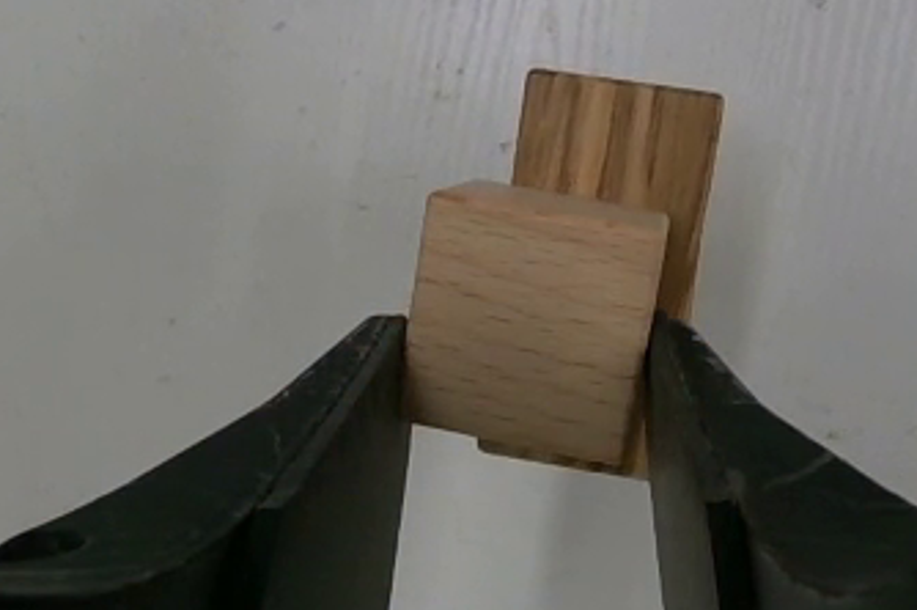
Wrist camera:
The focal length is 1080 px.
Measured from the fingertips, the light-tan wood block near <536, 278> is 21 millimetres away.
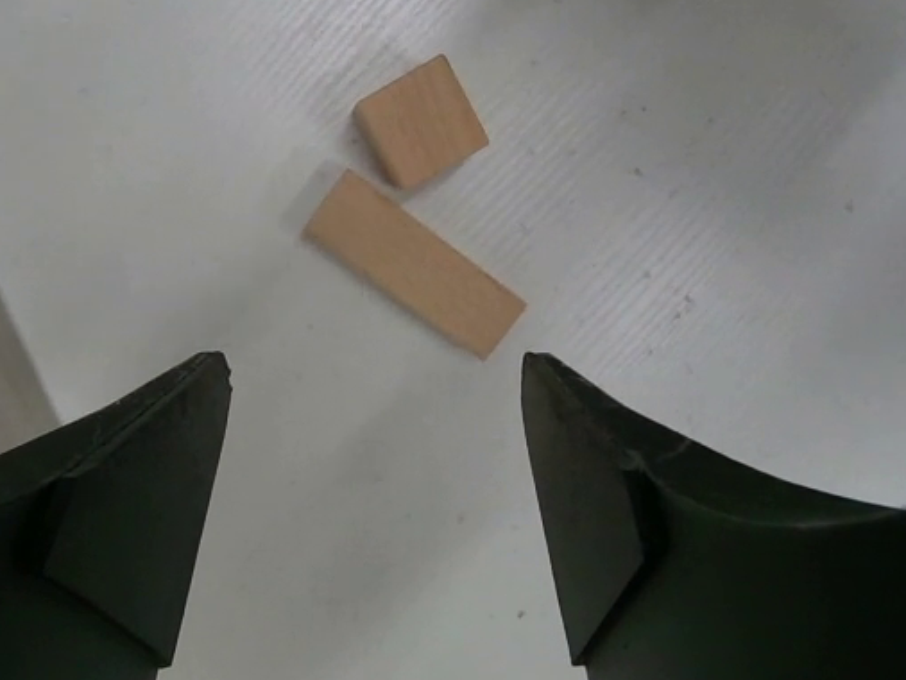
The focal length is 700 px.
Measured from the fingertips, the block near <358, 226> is 82 millimetres away.
